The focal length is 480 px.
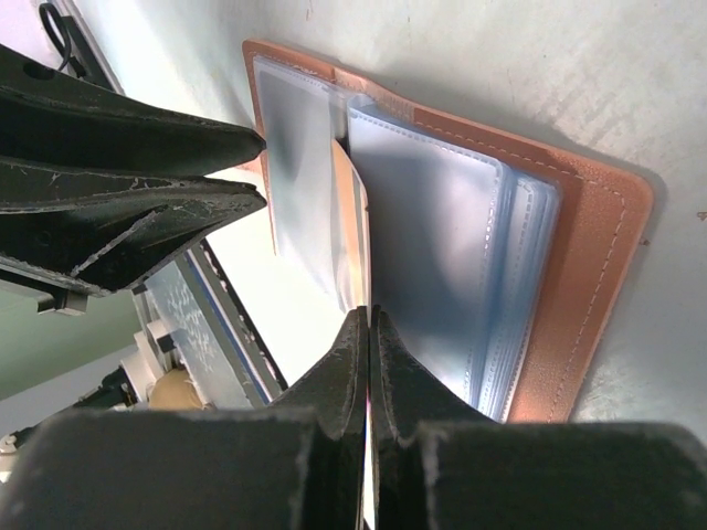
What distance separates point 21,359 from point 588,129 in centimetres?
214.7

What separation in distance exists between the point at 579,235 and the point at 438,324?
5.8 centimetres

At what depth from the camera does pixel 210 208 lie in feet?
0.60

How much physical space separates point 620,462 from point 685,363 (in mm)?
77

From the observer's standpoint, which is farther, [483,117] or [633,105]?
[483,117]

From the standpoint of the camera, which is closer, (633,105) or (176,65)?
(633,105)

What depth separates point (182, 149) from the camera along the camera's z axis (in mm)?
191

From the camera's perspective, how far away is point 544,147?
0.317 feet

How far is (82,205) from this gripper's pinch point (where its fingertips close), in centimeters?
10.2

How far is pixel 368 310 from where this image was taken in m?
0.14

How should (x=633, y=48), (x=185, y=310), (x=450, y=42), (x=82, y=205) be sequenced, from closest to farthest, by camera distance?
(x=633, y=48) < (x=450, y=42) < (x=82, y=205) < (x=185, y=310)

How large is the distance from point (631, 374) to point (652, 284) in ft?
0.08

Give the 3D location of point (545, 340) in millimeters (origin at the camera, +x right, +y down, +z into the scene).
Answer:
(48, 19, 117)

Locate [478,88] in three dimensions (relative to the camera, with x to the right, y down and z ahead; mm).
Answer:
(28, -40, 107)

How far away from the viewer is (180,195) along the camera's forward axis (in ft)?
0.56

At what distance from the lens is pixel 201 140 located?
0.620 ft

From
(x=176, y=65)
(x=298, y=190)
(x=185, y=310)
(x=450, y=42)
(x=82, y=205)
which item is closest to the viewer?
(x=450, y=42)

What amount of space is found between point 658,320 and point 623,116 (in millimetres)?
41

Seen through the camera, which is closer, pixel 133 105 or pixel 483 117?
pixel 483 117

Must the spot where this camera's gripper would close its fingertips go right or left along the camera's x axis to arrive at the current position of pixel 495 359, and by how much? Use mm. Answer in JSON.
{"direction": "right", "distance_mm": 34}

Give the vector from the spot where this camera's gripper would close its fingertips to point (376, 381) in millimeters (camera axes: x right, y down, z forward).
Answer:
(-1, 5, -61)

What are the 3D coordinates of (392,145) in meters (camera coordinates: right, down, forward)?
(0.011, -0.033, 0.129)

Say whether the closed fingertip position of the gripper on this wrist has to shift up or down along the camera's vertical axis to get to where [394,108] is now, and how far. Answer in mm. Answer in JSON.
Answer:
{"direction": "up", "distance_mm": 60}

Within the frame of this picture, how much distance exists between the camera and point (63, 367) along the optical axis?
1.95 metres

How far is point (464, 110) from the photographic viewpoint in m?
0.11

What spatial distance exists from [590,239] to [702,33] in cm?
4.0

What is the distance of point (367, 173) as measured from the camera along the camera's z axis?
14.4cm
